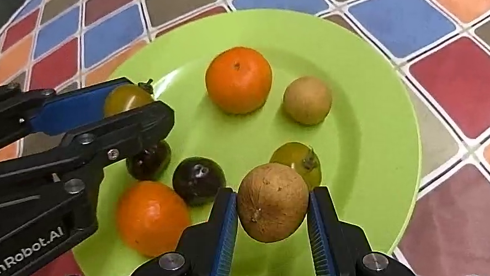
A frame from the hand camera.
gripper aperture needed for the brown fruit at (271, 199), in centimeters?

Roughly 2.4 centimeters.

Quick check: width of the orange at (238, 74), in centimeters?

I'd estimate 3.9 centimeters.

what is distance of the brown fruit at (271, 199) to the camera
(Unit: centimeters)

I'd say 10.6 centimeters.

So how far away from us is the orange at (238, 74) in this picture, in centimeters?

The orange at (238, 74) sits about 19.4 centimeters away.

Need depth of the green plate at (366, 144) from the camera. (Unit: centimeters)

Approximately 17.7 centimeters.

